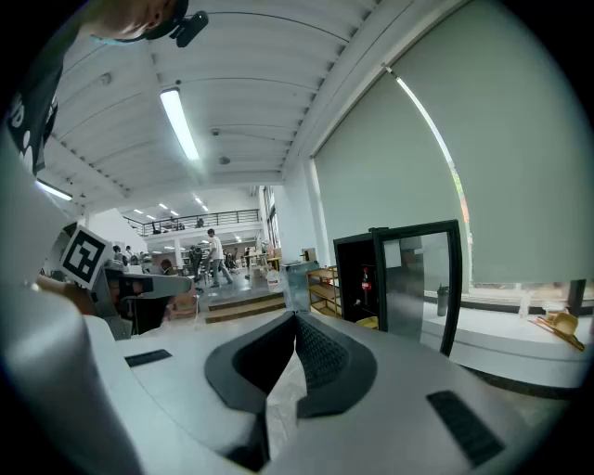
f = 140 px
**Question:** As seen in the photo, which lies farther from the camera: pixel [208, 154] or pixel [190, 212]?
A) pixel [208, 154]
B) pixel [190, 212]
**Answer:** B

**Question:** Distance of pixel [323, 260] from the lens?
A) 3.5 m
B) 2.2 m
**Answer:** B

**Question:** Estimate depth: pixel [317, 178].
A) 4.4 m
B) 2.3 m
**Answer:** B

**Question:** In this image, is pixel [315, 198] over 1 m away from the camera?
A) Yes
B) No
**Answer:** A

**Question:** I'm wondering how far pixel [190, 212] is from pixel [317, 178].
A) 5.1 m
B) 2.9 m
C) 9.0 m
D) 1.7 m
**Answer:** A

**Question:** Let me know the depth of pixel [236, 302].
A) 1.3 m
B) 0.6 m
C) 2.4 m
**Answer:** C

